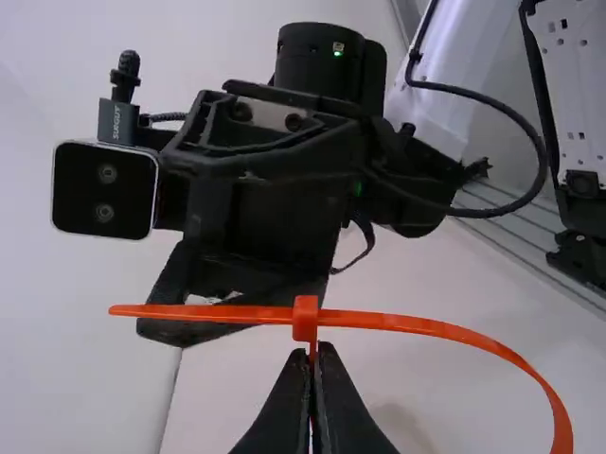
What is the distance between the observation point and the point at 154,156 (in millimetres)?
165

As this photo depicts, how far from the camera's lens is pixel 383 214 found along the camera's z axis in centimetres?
24.3

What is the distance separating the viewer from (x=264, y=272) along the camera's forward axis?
0.149 meters

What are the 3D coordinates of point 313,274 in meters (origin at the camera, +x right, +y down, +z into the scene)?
(0.001, 0.019, 0.160)

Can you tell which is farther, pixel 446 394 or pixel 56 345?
pixel 56 345

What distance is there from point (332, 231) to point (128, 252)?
836 millimetres

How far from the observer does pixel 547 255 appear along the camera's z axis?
53.7 cm

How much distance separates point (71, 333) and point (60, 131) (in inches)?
18.82

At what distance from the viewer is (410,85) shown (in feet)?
0.865

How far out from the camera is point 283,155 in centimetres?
12.4

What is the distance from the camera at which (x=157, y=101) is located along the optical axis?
0.817m

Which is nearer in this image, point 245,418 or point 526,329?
point 526,329

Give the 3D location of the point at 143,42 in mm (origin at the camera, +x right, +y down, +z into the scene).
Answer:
(-354, -399, 773)

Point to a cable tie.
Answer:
(407, 325)

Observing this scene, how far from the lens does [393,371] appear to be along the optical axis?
539 millimetres

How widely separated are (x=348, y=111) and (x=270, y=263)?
0.246 feet

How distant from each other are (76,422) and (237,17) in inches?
31.14

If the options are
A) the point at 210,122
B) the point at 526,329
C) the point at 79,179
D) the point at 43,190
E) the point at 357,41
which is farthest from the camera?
the point at 43,190
